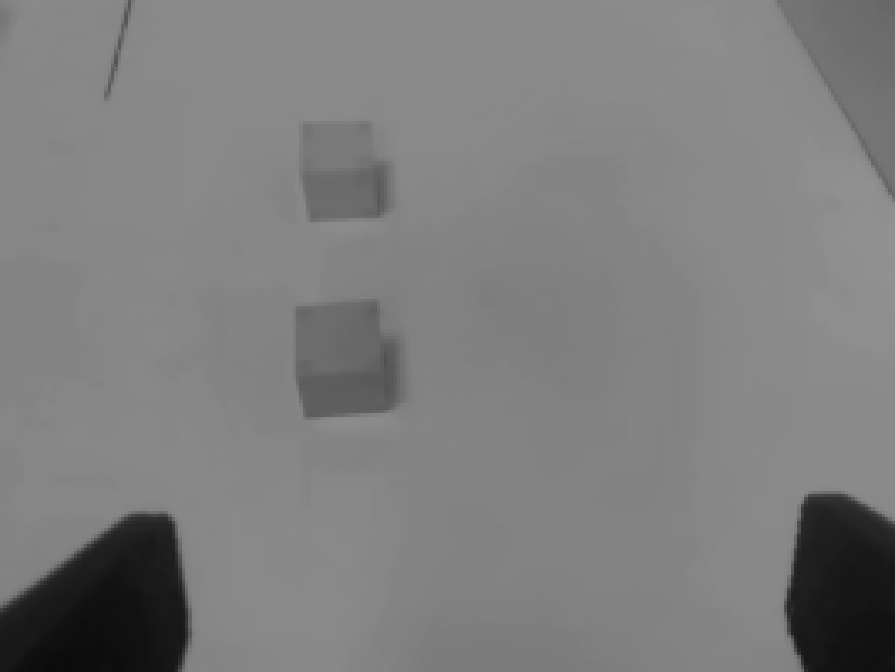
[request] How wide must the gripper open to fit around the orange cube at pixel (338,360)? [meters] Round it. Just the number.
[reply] 0.04
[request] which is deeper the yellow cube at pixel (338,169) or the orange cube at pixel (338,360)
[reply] yellow cube
